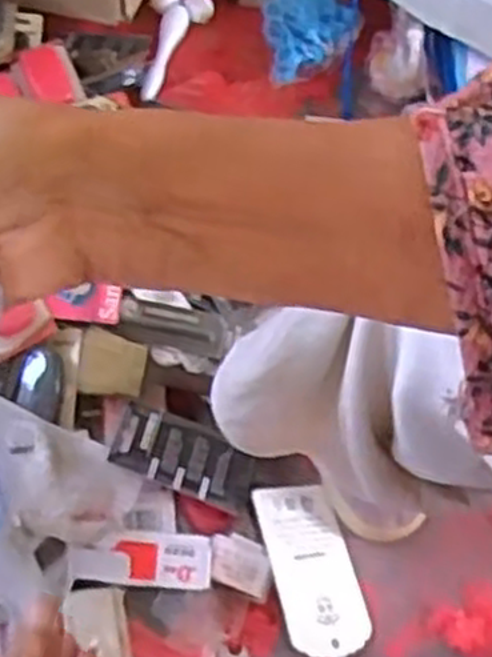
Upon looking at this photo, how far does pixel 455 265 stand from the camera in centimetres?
29.5

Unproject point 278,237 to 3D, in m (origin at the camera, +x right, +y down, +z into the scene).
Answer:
(0.010, -0.028, 0.288)

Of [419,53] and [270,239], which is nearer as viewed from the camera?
[270,239]

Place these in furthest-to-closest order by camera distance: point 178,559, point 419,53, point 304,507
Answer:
point 419,53
point 304,507
point 178,559

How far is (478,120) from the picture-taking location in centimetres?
29.2

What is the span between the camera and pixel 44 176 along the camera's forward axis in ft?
0.86

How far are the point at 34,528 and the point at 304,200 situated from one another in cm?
44.2

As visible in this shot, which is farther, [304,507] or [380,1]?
[380,1]

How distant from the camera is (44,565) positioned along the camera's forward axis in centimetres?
66.4

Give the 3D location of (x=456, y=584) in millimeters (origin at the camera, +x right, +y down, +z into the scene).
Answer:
(161, 194, 767)

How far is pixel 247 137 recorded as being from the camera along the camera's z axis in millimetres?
279

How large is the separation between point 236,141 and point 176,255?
3.9 cm

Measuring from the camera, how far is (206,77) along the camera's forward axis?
3.026 ft

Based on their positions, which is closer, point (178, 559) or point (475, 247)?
point (475, 247)

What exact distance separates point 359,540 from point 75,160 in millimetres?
571

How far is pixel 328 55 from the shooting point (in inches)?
35.76

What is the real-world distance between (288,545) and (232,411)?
17.0cm

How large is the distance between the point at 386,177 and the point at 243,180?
1.74 inches

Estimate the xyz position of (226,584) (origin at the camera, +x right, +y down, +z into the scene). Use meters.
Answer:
(-0.016, 0.190, 0.734)

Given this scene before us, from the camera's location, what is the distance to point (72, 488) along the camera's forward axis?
2.156 feet

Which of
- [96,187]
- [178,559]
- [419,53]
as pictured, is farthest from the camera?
[419,53]

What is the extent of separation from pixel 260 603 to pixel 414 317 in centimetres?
47.3

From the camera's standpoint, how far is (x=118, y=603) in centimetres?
71.3
